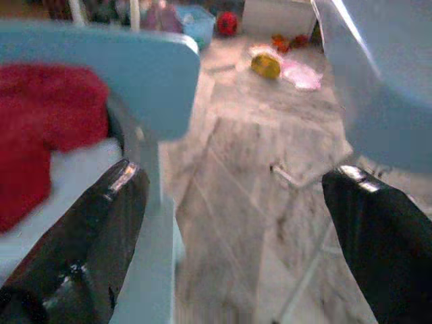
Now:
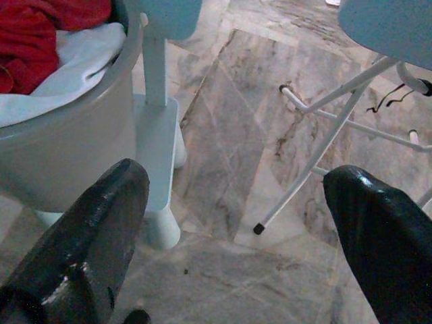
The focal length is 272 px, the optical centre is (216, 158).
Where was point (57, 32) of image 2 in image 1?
[51, 153]
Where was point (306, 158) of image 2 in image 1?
[310, 236]
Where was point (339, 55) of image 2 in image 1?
[319, 131]
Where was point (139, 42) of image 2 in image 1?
[135, 156]
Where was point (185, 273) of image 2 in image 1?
out of view
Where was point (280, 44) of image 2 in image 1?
[263, 127]
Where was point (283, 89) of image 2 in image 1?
[274, 168]
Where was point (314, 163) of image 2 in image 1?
[320, 242]
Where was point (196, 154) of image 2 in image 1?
[195, 246]
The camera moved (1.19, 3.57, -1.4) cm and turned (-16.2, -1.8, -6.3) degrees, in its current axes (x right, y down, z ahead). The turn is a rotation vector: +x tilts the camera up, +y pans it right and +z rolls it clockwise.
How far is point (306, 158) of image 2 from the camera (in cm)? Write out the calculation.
Same point in image 1: (310, 236)
Lens distortion: small
With the camera's turn undone = (310, 236) rotated by (16.2, 1.8, 6.3) degrees = (311, 167)
Shift in y = 167 - 158 = 9 px, too small to triangulate
Depth by eye ≈ 95.8 cm
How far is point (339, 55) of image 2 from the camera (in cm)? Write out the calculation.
Same point in image 1: (319, 131)
Lens distortion: small
With the camera's turn undone = (319, 131) rotated by (16.2, 1.8, 6.3) degrees = (343, 61)
Shift in y = 61 - 55 = 6 px, too small to triangulate
Depth by eye ≈ 122.8 cm
